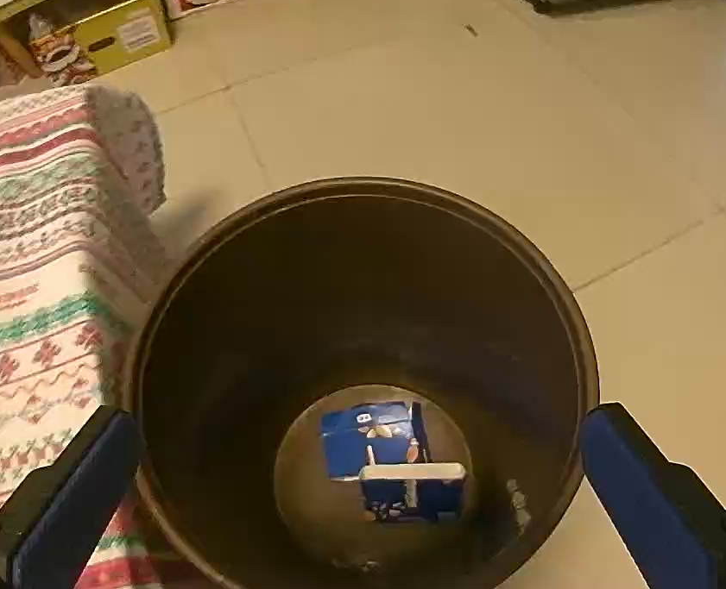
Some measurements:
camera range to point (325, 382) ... 0.526 metres
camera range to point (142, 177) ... 0.499 metres
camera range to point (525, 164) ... 0.723 metres
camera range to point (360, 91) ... 0.821 metres
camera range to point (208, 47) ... 0.929 metres
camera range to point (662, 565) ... 0.070 metres
